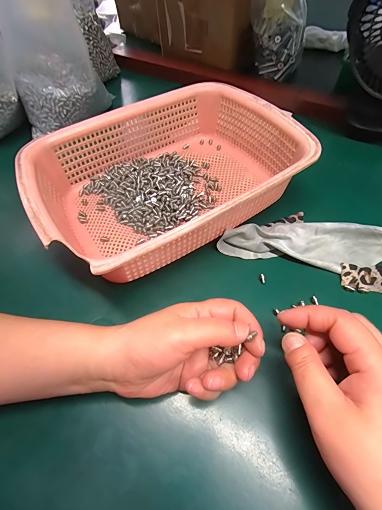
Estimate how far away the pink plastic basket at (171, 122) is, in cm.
31.9
